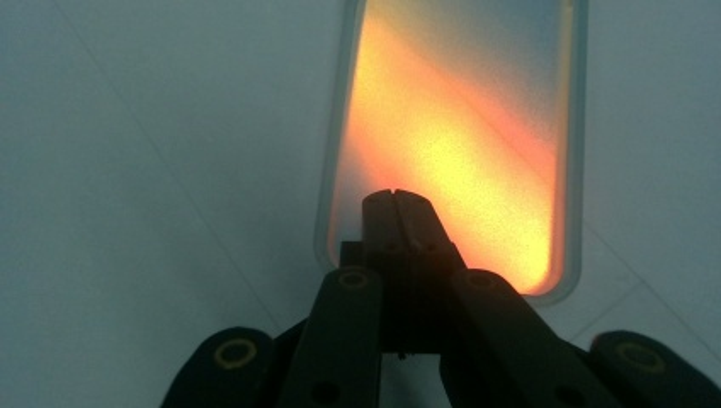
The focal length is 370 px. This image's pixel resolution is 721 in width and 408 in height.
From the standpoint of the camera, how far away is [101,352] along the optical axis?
0.125 m

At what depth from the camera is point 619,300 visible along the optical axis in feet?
0.338

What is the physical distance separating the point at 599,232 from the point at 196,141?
0.437 feet

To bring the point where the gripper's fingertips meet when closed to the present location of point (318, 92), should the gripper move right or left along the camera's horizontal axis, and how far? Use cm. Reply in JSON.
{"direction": "left", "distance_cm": 2.3}

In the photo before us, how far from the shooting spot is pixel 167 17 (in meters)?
0.141

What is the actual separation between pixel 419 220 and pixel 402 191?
0.031m

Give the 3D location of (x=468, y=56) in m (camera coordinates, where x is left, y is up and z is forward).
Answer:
(-0.035, 0.048, 0.120)

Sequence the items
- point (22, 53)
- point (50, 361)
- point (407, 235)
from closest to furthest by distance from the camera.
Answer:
point (407, 235) → point (50, 361) → point (22, 53)

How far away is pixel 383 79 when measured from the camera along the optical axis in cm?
12.4

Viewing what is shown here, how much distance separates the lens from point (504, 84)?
0.384 ft

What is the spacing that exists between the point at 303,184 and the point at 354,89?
36 millimetres

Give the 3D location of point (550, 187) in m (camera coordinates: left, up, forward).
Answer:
(-0.057, 0.005, 0.110)

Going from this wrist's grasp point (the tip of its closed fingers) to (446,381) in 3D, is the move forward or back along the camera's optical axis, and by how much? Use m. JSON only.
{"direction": "back", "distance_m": 0.038}

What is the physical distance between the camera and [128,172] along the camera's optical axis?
13.4cm

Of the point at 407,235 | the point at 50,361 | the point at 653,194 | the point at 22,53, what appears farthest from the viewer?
the point at 22,53

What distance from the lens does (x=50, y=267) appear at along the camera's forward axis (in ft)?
0.434

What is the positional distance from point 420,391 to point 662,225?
83 mm

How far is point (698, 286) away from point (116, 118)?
0.195 metres

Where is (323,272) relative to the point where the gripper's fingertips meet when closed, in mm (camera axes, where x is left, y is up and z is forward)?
(20, -16, 6)

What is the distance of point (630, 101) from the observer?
0.362ft

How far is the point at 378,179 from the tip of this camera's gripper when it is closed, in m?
0.016

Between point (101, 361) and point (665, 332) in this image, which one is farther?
point (101, 361)

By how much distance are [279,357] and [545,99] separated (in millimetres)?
106

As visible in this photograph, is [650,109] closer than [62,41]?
Yes

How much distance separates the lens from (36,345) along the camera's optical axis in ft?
0.422

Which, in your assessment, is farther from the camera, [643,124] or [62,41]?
[62,41]

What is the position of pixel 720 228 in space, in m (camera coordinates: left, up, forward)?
(-0.100, -0.007, 0.102)
